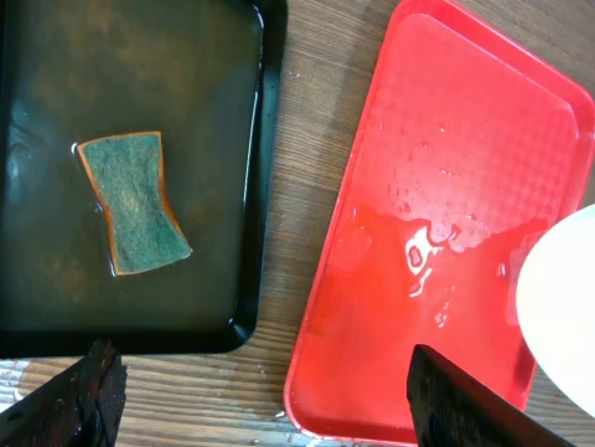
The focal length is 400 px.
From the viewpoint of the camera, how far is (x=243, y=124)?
1.022ft

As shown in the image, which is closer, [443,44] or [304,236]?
[304,236]

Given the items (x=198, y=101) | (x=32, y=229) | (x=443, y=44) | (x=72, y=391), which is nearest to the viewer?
(x=72, y=391)

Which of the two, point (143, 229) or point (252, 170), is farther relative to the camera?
point (252, 170)

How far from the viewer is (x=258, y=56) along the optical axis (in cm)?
31.2

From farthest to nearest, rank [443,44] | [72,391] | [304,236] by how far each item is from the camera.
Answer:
[443,44], [304,236], [72,391]

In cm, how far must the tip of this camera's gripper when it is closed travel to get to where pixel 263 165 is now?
22.2

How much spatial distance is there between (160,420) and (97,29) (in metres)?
0.291

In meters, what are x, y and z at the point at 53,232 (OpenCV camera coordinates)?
(-0.165, 0.006, 0.260)

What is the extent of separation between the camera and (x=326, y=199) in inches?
13.85

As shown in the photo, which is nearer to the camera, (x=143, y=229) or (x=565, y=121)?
(x=143, y=229)

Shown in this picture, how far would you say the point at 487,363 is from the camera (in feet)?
1.461

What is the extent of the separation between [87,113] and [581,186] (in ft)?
1.662

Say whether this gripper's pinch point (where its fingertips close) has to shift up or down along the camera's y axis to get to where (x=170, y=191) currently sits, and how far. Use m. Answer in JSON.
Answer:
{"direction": "up", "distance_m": 0.057}

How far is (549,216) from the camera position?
467 millimetres

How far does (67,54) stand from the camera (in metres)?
0.256

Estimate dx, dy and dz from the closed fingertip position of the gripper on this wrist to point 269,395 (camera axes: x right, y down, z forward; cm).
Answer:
(-1.6, 11.3, 24.8)

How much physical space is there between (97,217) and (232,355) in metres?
0.152

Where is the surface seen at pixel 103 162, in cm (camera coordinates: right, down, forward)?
(-12.4, -3.9, 24.7)

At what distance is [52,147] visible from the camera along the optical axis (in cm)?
25.6

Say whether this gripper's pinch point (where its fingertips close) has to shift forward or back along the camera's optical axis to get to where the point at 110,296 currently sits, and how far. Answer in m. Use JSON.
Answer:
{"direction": "forward", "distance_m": 0.183}

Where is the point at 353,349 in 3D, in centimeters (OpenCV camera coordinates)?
(5.1, 11.5, 37.2)

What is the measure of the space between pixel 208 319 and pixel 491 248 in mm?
302

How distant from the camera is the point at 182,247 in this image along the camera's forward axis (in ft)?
0.905

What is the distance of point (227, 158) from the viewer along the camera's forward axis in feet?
1.010

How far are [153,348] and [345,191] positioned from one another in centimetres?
20.0

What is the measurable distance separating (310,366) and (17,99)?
0.302 metres
